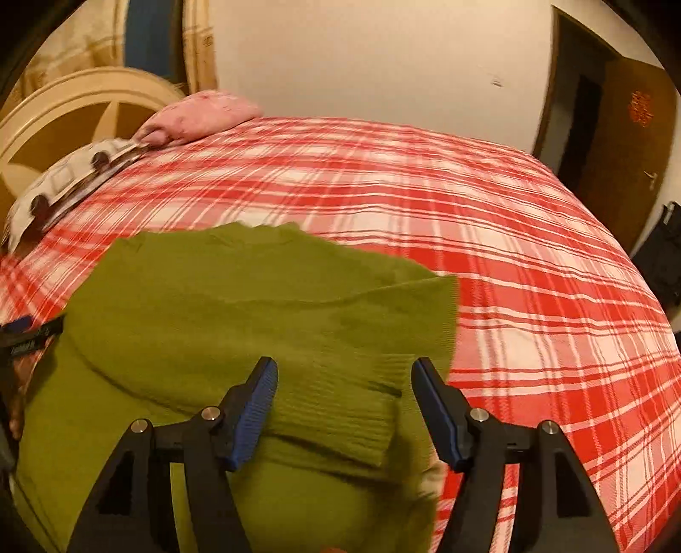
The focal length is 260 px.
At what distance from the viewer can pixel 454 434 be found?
68 millimetres

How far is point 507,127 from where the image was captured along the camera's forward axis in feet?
4.303

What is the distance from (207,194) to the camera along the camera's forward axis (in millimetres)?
353

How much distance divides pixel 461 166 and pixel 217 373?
639 mm

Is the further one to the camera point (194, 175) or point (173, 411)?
point (194, 175)

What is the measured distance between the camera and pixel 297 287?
219 mm

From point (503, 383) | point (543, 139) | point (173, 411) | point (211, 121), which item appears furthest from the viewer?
point (543, 139)

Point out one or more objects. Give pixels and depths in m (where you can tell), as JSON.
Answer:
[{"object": "green knit sweater", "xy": [238, 314], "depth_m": 0.194}, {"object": "ribbed cuff", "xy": [340, 408], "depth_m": 0.144}, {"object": "pale wall", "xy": [383, 55]}, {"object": "pink pillow", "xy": [199, 114], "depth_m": 0.701}, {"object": "cream wooden headboard", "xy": [64, 111]}, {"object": "red-and-white plaid bedcover", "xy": [531, 297], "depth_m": 0.234}]

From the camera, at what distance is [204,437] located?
0.061 meters

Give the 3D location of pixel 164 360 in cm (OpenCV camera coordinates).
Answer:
(-13.3, 5.1, 15.6)

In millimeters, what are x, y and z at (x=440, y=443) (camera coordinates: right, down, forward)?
(33, 52, 74)

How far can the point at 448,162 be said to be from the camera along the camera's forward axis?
1.780ft

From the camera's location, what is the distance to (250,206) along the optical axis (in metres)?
0.325

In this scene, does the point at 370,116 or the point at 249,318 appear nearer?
the point at 249,318

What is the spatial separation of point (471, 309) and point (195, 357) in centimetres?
23.4

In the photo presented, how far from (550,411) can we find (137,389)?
32.3cm

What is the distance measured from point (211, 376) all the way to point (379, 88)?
1.759m

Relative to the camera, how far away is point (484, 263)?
266mm
